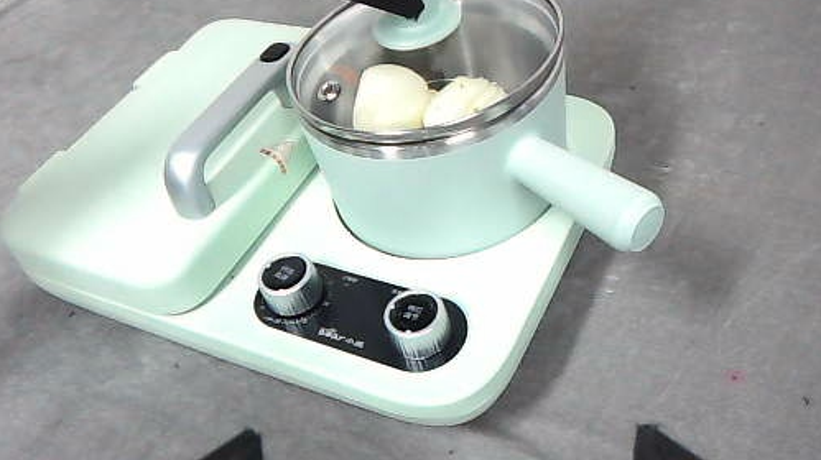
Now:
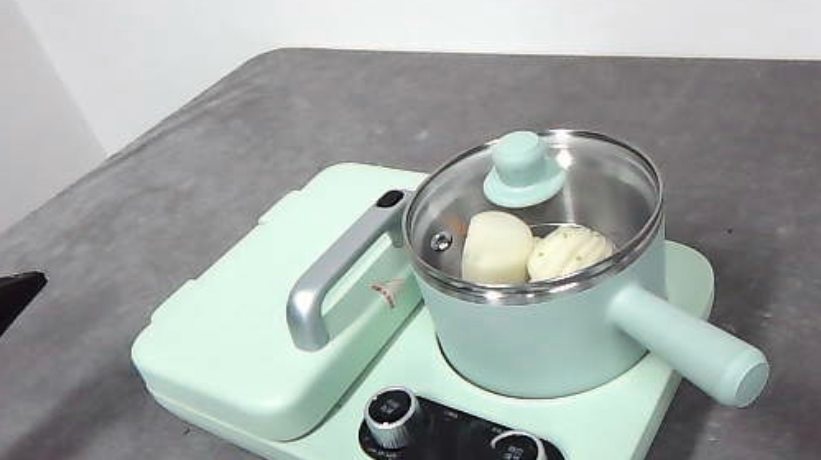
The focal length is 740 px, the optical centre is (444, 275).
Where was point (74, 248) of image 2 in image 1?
out of view
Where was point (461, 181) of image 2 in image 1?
[353, 32]
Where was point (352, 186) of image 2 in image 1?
[234, 42]
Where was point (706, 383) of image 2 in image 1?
[602, 228]
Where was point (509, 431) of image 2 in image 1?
[408, 291]
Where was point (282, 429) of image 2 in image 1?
[171, 302]
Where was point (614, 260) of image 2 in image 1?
[511, 105]
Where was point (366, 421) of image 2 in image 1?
[260, 289]
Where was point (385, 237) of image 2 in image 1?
[272, 95]
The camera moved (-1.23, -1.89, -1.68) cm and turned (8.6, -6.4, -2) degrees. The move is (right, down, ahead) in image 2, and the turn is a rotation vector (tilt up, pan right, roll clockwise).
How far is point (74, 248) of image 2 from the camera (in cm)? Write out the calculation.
In image 1: out of view, so can't triangulate
Depth ~ 82.8 cm
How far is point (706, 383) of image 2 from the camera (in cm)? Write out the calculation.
In image 1: (602, 228)
Lens distortion: small
Without the rotation = (602, 228) rotated by (-8.6, 6.4, 2) degrees = (691, 347)
Shift in y = 347 - 383 = -36 px
Pixels from centre = 347 - 275 = 72 px
Depth = (focal length * move down - pixels from centre * move ahead) / shift = (740 * (-1.89) - 72 * (-1.68)) / (-36) = (-1398.6 - (-120.96)) / (-36) = -1277.64 / (-36) = 35.5 cm
